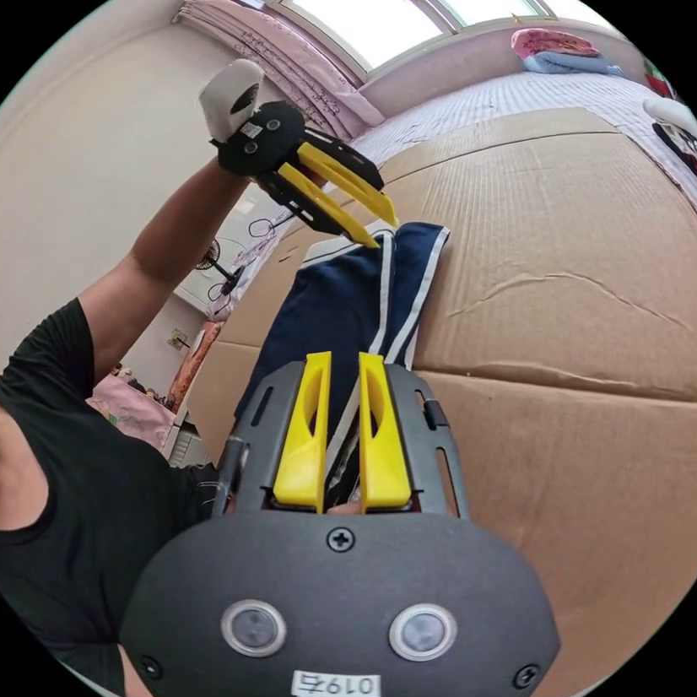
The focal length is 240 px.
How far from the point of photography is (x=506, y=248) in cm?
28.5

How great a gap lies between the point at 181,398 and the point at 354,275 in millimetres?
1423

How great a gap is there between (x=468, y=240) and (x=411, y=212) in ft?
0.733

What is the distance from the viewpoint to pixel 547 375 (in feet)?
0.609

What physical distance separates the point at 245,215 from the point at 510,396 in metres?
2.378

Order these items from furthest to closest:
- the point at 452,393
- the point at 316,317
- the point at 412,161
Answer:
the point at 412,161
the point at 316,317
the point at 452,393

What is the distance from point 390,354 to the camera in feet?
0.926

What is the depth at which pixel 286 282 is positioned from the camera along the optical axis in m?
0.796

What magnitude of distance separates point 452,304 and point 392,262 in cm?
11.4

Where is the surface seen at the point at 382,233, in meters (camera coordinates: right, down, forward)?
(0.061, -0.202, 0.387)

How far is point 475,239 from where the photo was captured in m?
0.333

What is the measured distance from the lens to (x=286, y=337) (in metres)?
0.496

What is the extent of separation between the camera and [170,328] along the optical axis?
170.7 cm

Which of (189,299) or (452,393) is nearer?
(452,393)

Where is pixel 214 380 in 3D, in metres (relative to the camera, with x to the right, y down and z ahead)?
(-0.505, 0.120, 0.801)

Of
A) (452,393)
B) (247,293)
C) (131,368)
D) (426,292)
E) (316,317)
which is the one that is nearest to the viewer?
(452,393)

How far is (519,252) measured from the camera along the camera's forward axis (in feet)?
0.880

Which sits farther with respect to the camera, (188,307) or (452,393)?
(188,307)

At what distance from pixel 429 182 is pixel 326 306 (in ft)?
1.525

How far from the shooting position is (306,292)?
51.9 centimetres

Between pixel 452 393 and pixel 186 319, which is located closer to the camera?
pixel 452 393

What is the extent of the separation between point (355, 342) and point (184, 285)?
1.903 m

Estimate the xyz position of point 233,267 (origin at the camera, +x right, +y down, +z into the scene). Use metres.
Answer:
(-0.922, -0.656, 1.709)
